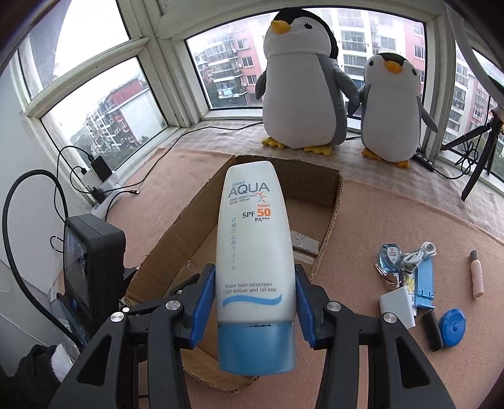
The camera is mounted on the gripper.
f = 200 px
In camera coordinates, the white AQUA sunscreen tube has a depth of 0.097 m.
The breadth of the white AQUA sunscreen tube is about 0.043 m.
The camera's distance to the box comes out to 0.248 m.
